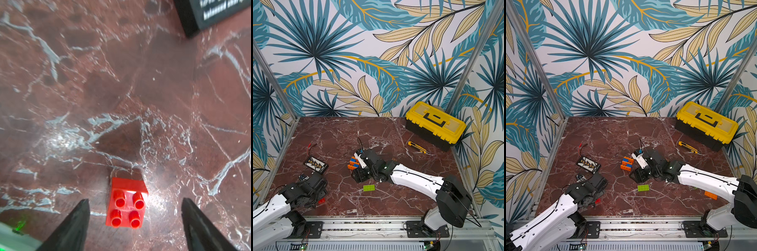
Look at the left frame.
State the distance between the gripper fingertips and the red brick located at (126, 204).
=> 2cm, roughly.
